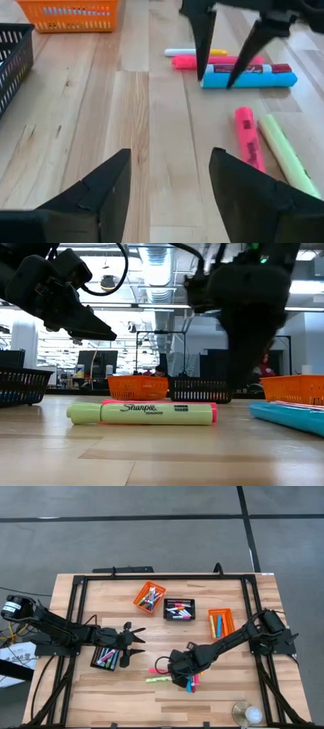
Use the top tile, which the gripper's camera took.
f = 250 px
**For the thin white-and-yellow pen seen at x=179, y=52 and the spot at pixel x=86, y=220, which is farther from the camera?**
the thin white-and-yellow pen seen at x=179, y=52

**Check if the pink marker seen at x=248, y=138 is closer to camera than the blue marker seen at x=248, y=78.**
yes

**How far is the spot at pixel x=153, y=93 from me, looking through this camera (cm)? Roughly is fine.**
30 centimetres

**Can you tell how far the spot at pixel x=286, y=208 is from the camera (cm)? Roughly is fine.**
6 centimetres

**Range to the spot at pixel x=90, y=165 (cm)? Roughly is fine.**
23 centimetres

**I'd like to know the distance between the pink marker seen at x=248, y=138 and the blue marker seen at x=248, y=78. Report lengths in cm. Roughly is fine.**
10 centimetres

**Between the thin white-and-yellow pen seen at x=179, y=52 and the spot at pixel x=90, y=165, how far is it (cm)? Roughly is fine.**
21 centimetres

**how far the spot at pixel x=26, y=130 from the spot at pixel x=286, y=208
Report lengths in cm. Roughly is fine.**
25 centimetres

